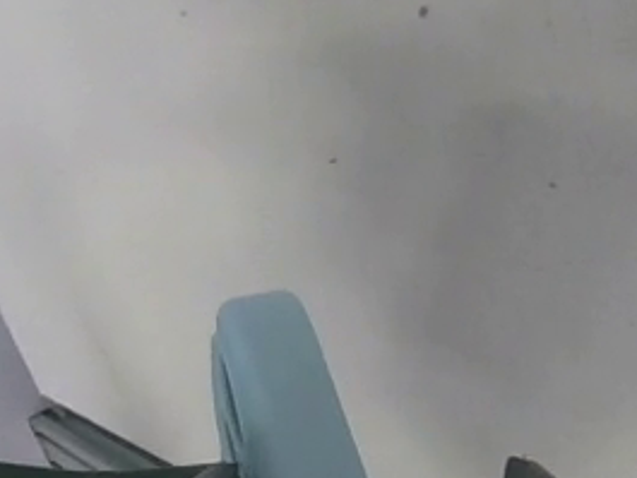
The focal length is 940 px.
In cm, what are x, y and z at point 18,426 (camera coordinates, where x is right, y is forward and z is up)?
(-25.6, 80.2, -16.1)

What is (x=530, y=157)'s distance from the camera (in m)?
0.205

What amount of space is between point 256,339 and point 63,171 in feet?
1.112

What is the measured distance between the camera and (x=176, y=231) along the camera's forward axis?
378 millimetres

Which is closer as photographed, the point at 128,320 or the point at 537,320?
the point at 537,320

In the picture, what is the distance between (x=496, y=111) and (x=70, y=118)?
25.5cm

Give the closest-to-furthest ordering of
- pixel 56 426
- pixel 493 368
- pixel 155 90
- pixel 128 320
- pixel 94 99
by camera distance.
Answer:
pixel 493 368 < pixel 155 90 < pixel 94 99 < pixel 128 320 < pixel 56 426

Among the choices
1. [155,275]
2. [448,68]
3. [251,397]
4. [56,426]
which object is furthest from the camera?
[56,426]

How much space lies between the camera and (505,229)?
0.220 m

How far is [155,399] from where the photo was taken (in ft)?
1.631

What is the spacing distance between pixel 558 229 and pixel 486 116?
0.098 feet

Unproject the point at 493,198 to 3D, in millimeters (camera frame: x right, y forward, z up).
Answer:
(41, 220, 9)

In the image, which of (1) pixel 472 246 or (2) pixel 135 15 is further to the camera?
(2) pixel 135 15

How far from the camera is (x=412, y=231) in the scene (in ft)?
0.823

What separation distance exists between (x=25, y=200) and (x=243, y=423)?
1.388 ft

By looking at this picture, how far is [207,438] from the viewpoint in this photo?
454mm

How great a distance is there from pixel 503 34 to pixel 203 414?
292 mm

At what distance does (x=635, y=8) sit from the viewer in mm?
170

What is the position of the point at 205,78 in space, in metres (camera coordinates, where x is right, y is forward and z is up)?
(-0.035, 0.307, 0.050)

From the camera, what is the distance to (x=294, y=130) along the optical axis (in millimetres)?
277

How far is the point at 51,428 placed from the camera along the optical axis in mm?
754

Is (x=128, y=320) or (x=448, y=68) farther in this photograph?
(x=128, y=320)

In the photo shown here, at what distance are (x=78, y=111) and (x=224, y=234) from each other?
105 millimetres
